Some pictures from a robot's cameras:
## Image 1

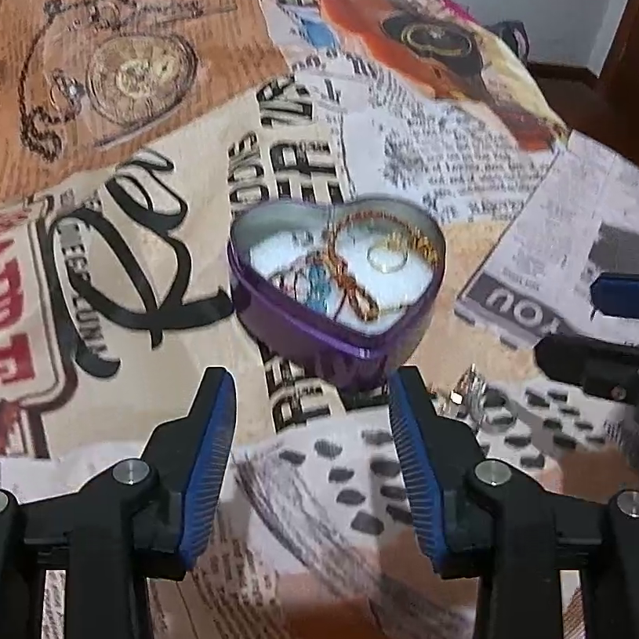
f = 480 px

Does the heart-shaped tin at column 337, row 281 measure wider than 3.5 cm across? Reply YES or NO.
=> YES
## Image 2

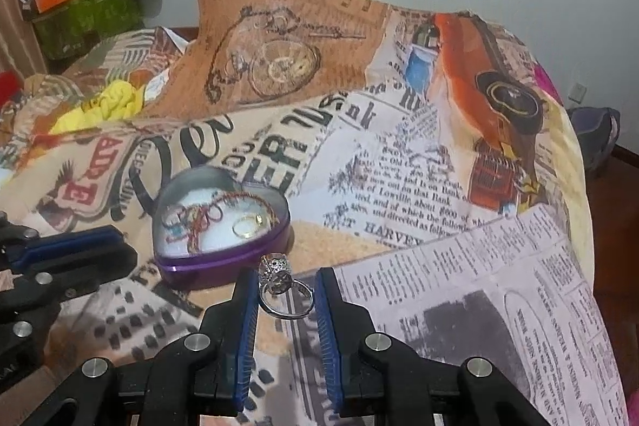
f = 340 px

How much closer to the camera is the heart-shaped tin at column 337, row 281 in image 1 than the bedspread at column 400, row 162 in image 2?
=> 9.0 cm
